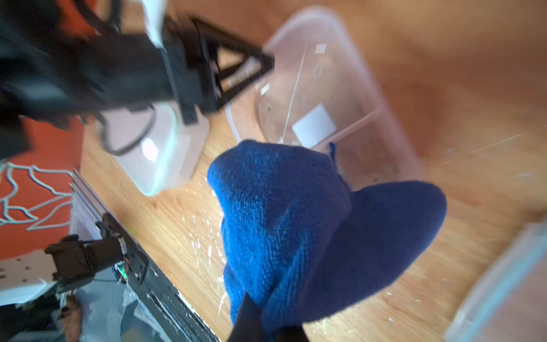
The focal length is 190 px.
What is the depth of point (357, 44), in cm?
20.7
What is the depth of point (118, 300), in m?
0.519
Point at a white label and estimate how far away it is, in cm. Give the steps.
Pixel: (314, 127)
Endpoints: (305, 114), (323, 139)
Apparent size = sqrt((323 - 305)^2 + (139 - 114)^2) = 31 px
Actual size ≈ 3.6 cm
Distance from the camera = focal length * actual size / apparent size = 190 * 3.6 / 31 = 22.1 cm
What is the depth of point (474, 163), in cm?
17.2
